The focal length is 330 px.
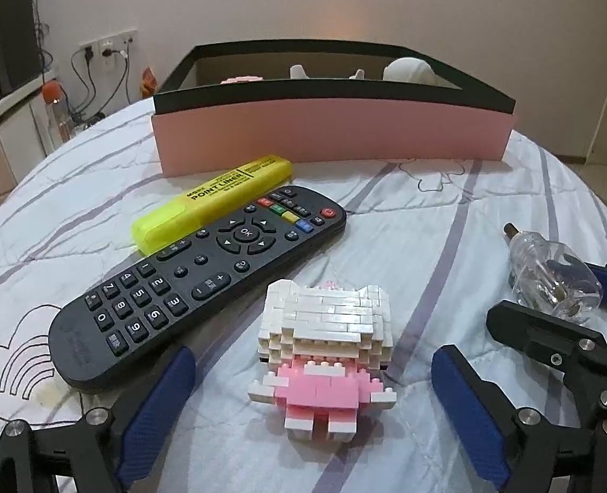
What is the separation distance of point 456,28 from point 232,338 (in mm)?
1765

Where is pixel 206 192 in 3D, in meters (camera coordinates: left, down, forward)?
(0.051, -0.029, 0.166)

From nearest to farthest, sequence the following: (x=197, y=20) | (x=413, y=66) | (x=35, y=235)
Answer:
1. (x=35, y=235)
2. (x=413, y=66)
3. (x=197, y=20)

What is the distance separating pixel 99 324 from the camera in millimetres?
100

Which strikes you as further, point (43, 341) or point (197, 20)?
point (197, 20)

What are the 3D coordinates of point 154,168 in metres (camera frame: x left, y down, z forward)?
(0.107, -0.057, 0.214)

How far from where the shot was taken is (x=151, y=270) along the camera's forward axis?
0.402 ft

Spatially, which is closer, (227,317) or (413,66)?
(227,317)

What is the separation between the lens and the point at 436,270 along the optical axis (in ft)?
0.477

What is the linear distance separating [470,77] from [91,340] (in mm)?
356

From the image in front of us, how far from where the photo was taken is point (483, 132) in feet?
0.752

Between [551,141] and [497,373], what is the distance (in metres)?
2.729

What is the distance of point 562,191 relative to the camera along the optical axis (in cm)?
21.5

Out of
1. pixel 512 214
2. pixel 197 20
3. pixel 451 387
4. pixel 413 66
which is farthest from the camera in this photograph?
pixel 197 20

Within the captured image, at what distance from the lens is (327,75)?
386mm

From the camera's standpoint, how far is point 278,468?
0.081 metres

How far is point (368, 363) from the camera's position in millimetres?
95

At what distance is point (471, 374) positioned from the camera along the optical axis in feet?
0.274

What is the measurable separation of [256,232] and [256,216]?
0.013 metres

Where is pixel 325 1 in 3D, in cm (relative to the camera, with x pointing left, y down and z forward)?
(-8.2, -99.4, 105.6)

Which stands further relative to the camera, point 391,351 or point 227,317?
point 227,317

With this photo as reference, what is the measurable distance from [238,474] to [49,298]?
0.393ft

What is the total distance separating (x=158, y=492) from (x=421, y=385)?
3.71 inches
